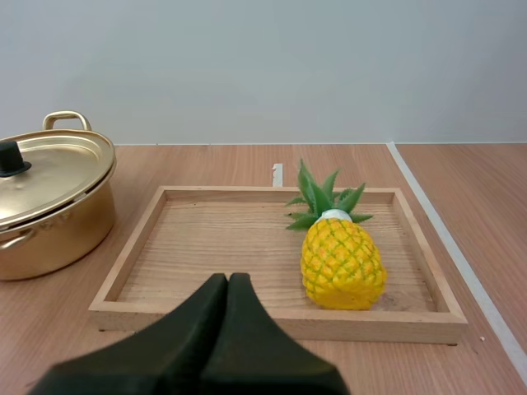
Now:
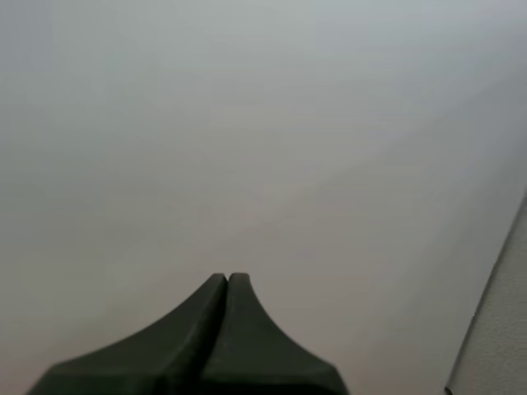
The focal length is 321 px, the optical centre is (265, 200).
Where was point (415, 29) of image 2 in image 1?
out of view
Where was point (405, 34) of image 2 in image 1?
out of view
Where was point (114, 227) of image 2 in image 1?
out of view
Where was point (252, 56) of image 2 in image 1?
out of view
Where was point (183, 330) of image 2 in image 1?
on the gripper
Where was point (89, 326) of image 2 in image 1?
[132, 24]
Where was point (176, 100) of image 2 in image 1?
out of view
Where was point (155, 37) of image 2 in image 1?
out of view
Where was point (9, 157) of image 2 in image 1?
out of view
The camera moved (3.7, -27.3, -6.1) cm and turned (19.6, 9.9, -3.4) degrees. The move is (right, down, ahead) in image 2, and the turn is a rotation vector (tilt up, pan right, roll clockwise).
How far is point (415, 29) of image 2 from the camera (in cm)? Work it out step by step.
In image 1: out of view, so can't triangulate
Depth by eye ≈ 34.1 cm
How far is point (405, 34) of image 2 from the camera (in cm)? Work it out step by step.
In image 1: out of view, so can't triangulate
Depth by eye ≈ 34.3 cm
